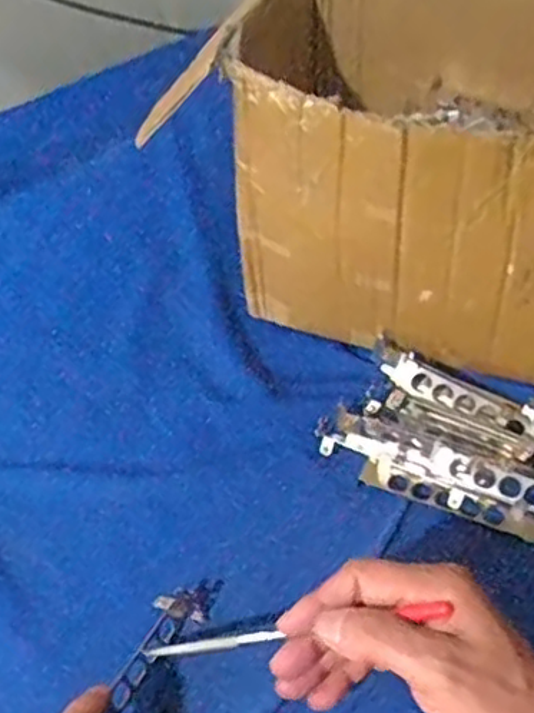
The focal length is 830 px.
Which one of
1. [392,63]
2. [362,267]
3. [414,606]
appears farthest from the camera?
[392,63]

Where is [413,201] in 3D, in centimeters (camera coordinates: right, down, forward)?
(8.2, -8.6, 47.8)

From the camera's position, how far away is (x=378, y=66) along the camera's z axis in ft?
2.12

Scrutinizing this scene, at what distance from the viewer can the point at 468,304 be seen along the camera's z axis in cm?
52.4

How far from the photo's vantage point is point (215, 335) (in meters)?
0.62

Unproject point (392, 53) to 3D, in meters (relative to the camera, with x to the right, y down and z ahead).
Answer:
(0.093, -0.221, 0.639)

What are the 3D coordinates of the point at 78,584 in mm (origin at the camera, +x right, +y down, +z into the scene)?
(-115, 139, 487)

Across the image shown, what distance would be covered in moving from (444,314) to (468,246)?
0.06 metres

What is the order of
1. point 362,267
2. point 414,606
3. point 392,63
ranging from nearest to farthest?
point 414,606 → point 362,267 → point 392,63

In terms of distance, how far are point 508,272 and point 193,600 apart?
267mm

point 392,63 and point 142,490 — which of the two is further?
point 392,63

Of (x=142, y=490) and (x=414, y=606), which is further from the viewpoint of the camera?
(x=142, y=490)

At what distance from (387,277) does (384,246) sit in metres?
0.02

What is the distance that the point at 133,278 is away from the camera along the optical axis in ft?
2.21

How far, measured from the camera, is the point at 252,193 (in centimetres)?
53.7

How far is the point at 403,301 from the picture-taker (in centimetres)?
54.0

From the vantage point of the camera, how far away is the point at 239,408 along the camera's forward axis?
574 mm

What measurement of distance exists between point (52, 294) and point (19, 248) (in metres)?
0.07

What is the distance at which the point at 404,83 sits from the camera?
648 mm

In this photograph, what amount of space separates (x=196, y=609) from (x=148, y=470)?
0.11 m

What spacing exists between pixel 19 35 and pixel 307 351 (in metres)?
0.66

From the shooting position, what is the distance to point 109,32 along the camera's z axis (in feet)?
3.46
